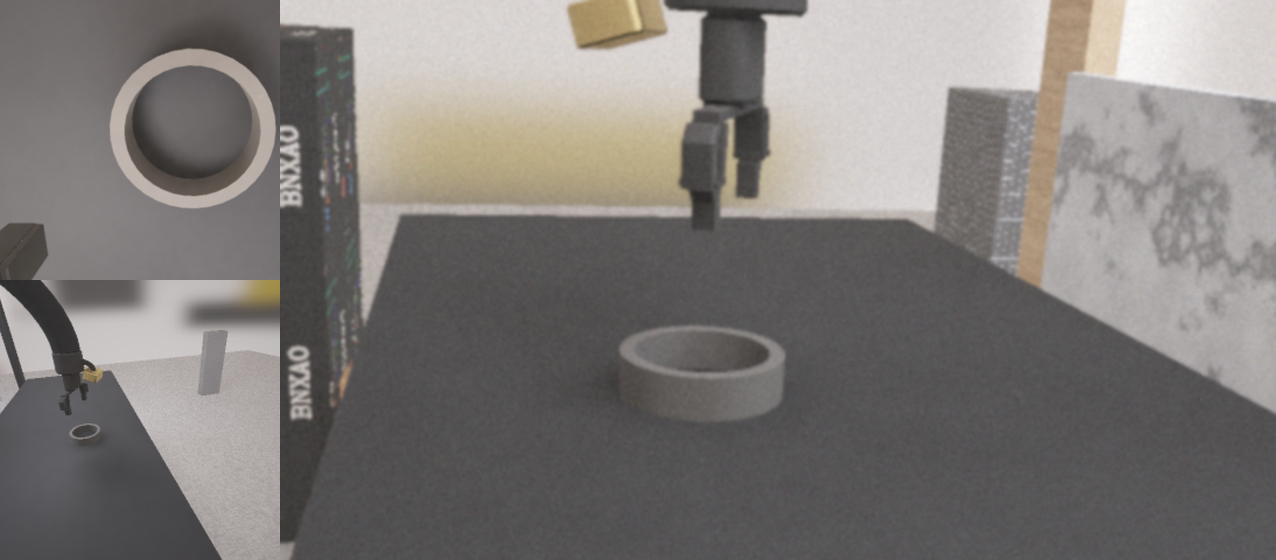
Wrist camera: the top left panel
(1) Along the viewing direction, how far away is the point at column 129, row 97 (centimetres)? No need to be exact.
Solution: around 17 cm
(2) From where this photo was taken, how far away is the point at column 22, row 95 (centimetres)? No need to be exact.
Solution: around 20 cm
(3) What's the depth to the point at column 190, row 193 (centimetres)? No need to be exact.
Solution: around 18 cm
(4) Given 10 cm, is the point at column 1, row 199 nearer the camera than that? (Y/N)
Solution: N
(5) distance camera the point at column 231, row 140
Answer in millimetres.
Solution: around 189 mm
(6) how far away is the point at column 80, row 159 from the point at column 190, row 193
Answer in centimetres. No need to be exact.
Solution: around 8 cm
